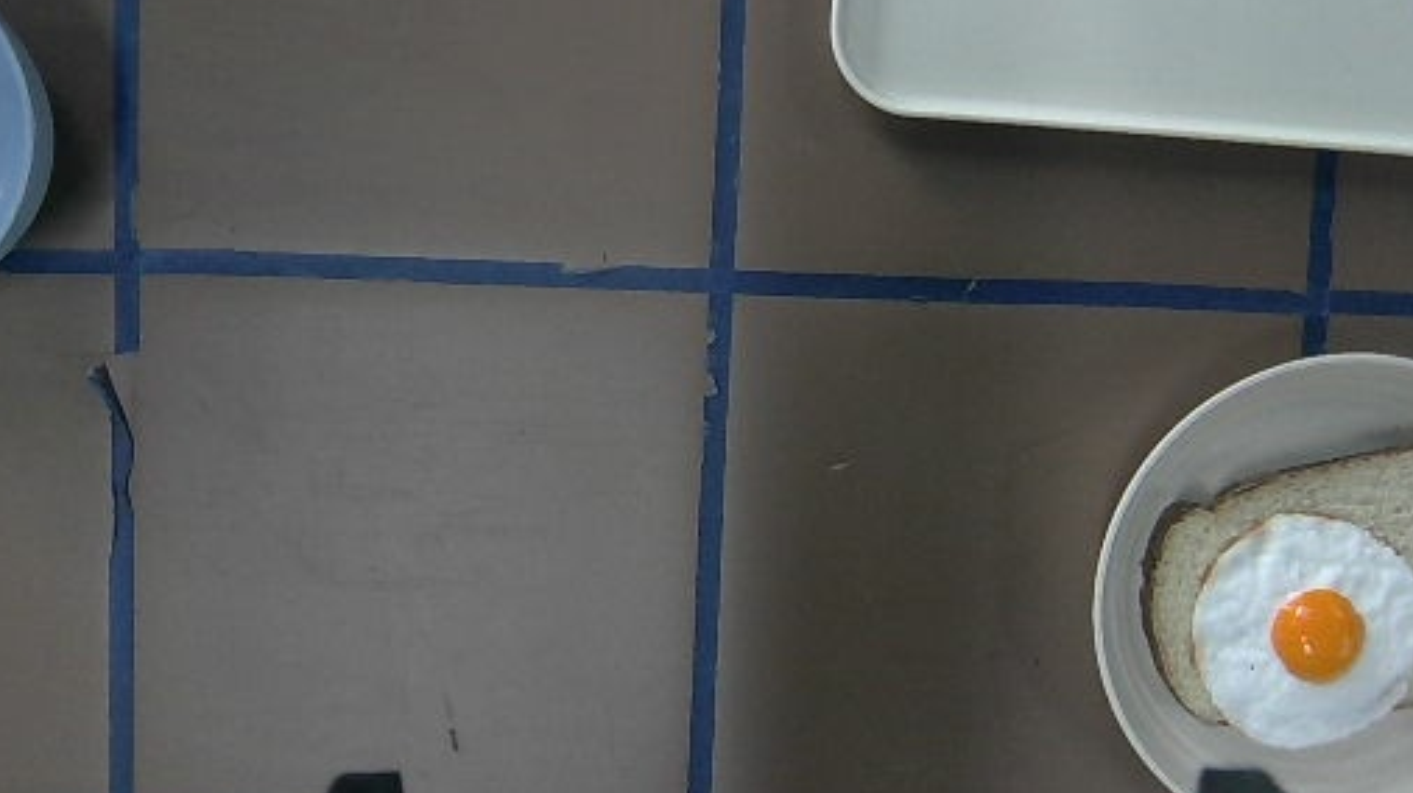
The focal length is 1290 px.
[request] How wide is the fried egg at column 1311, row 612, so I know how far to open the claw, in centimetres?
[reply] Probably around 9.0 centimetres.
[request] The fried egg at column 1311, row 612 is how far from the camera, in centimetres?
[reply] 49.7 centimetres or so.
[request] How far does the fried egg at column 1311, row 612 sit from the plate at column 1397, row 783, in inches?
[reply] Approximately 3.6 inches.
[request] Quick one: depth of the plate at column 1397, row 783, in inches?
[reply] Its depth is about 20.5 inches.
